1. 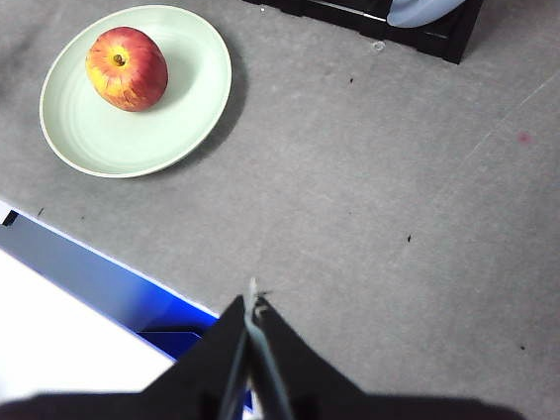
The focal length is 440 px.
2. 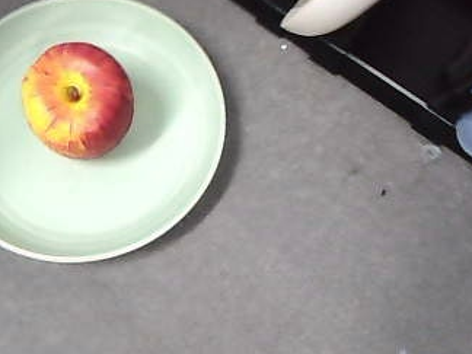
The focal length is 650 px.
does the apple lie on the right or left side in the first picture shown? left
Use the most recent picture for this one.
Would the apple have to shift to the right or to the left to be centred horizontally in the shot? right
